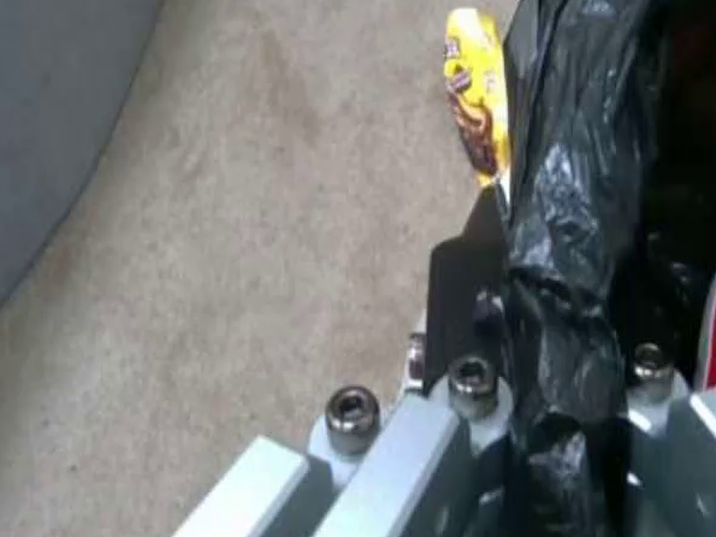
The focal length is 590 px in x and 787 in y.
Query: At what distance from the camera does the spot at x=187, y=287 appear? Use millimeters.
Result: 555 millimeters.
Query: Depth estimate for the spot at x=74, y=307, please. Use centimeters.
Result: 57.4 centimeters.
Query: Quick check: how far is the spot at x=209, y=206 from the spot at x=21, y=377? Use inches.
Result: 7.5 inches.
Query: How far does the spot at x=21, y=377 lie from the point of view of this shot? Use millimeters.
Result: 550 millimeters.
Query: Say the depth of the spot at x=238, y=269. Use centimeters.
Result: 54.9 centimeters.
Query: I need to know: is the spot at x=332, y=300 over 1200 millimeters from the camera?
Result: No.
